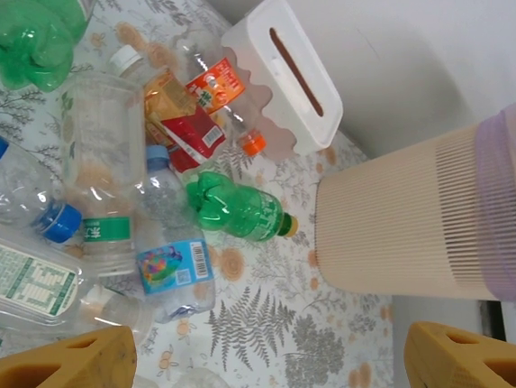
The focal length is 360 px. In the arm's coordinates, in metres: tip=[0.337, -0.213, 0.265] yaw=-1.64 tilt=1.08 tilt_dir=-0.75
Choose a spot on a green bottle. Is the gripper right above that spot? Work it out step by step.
Green bottle: pixel (243, 211)
Going straight down, the gripper lands at: (24, 332)
Gap right in the image ≈ 0.183 m
Gap up in the image ≈ 0.120 m
Image right, in the arm's axes = (cos(yaw), sin(yaw)) = (cos(-1.64), sin(-1.64)) = (-0.069, -0.998)
Image up, in the arm's axes = (-sin(yaw), cos(yaw)) = (0.998, -0.069)
Move = gap right · image right + gap up · image up = 0.183 · (-0.069, -0.998) + 0.120 · (0.998, -0.069) = (0.107, -0.191) m
Target = tip + move = (0.337, -0.213) + (0.107, -0.191) = (0.444, -0.404) m
Distance to move = √(0.107² + (-0.191)²) = 0.219 m
Lined up (within 0.02 m)? 0.219 ≥ 0.02, so no
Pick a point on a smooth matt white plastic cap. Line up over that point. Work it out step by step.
Smooth matt white plastic cap: pixel (127, 55)
Going straight down, the gripper lands at: (24, 332)
Gap right in the image ≈ 0.040 m
Gap up in the image ≈ 0.241 m
Image right, in the arm's axes = (cos(yaw), sin(yaw)) = (cos(-1.64), sin(-1.64)) = (-0.069, -0.998)
Image up, in the arm's axes = (-sin(yaw), cos(yaw)) = (0.998, -0.069)
Move = gap right · image right + gap up · image up = 0.040 · (-0.069, -0.998) + 0.241 · (0.998, -0.069) = (0.238, -0.057) m
Target = tip + move = (0.337, -0.213) + (0.238, -0.057) = (0.575, -0.270) m
Distance to move = √(0.238² + (-0.057)²) = 0.245 m
Lined up already (within 0.02 m)? 0.245 ≥ 0.02, so no
